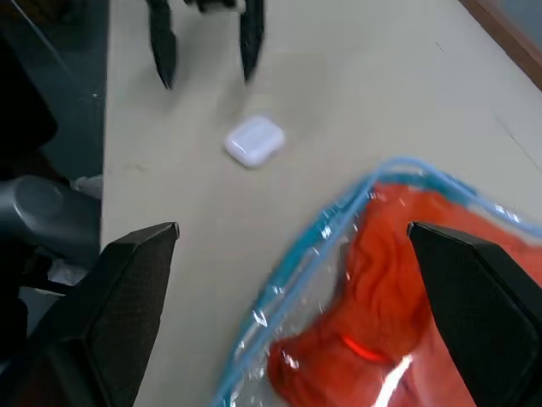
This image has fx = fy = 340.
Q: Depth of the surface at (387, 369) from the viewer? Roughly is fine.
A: Estimated at 0.20 m.
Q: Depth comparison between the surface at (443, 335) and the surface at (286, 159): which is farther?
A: The farther one is the surface at (286, 159).
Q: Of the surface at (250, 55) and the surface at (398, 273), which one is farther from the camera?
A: My answer is the surface at (250, 55).
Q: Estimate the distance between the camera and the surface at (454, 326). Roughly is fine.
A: It's 0.08 m away.
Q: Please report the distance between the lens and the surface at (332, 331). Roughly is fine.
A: Around 0.21 m.
